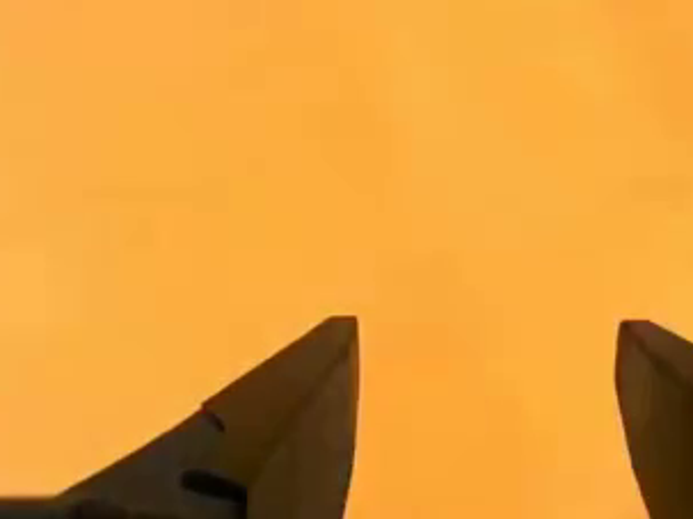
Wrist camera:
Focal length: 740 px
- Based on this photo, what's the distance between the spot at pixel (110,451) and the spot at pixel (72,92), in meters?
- 0.102 meters
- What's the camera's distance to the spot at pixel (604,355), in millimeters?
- 186 millimeters
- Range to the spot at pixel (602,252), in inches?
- 7.5 inches
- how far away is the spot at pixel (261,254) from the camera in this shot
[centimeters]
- 20.3 centimeters
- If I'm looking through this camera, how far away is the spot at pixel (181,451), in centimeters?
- 6.7 centimeters
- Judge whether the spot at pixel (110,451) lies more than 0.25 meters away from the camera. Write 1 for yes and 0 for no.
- 0
